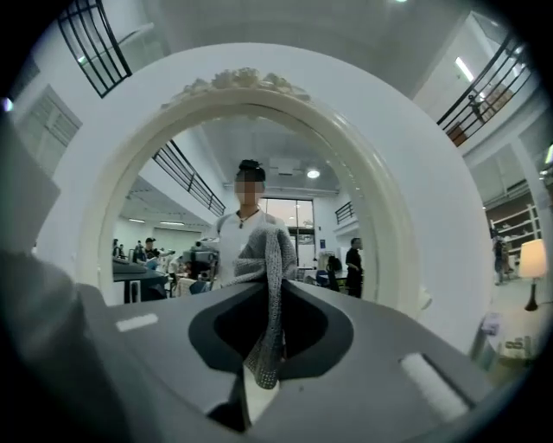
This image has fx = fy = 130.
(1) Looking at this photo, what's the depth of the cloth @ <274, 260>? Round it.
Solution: The estimated depth of the cloth @ <274, 260> from the camera is 4 in.
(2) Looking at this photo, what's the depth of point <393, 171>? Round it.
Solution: The estimated depth of point <393, 171> from the camera is 6 in.
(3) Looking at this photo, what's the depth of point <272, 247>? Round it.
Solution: The estimated depth of point <272, 247> from the camera is 4 in.
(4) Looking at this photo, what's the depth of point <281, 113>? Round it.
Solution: The estimated depth of point <281, 113> from the camera is 8 in.
